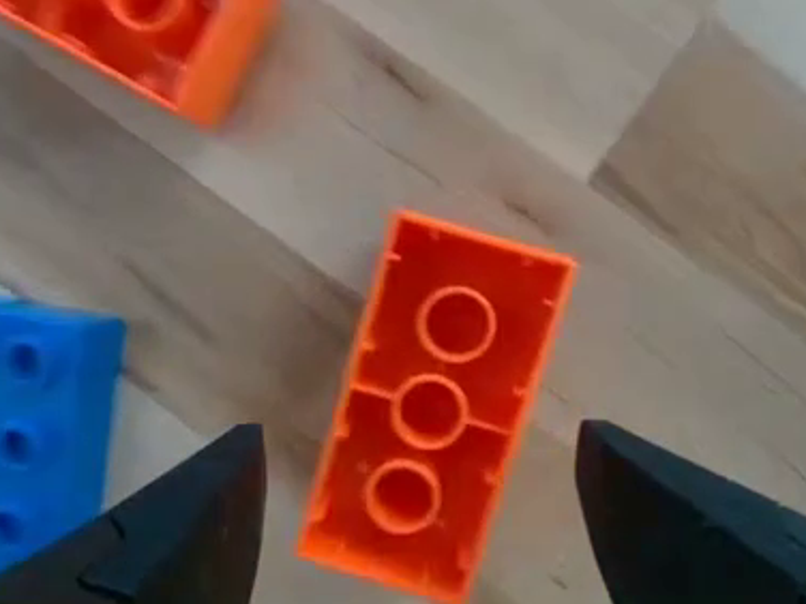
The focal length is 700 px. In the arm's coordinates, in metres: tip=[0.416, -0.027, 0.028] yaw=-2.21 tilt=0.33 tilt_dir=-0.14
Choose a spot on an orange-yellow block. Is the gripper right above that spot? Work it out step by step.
Orange-yellow block: pixel (470, 288)
Spot straight below the gripper: (432, 433)
Error right in the picture ≈ 0.007 m
Error up in the picture ≈ 0.026 m
Picture right, in the arm's axes = (cos(yaw), sin(yaw)) = (cos(-2.21), sin(-2.21)) = (-0.597, -0.803)
Picture up, in the arm's axes = (-sin(yaw), cos(yaw)) = (0.803, -0.597)
Move = error right × picture right + error up × picture up = 0.007 × (-0.597, -0.803) + 0.026 × (0.803, -0.597) = (0.017, -0.021) m
Target = tip + move = (0.416, -0.027) + (0.017, -0.021) = (0.433, -0.048) m
Length of the move = √(0.017² + (-0.021)²) = 0.027 m
Lined up (within 0.02 m)? 0.027 ≥ 0.02, so no
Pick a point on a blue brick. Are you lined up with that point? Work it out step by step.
Blue brick: pixel (9, 435)
Spot straight below the gripper: (432, 433)
Error right in the picture ≈ -0.080 m
Error up in the picture ≈ -0.002 m
Picture right, in the arm's axes = (cos(yaw), sin(yaw)) = (cos(-2.21), sin(-2.21)) = (-0.597, -0.803)
Picture up, in the arm's axes = (-sin(yaw), cos(yaw)) = (0.803, -0.597)
Move = error right × picture right + error up × picture up = -0.080 × (-0.597, -0.803) + (-0.002) × (0.803, -0.597) = (0.046, 0.065) m
Target = tip + move = (0.416, -0.027) + (0.046, 0.065) = (0.462, 0.038) m
Length of the move = √(0.046² + 0.065²) = 0.080 m
Lined up (within 0.02 m)? 0.080 ≥ 0.02, so no
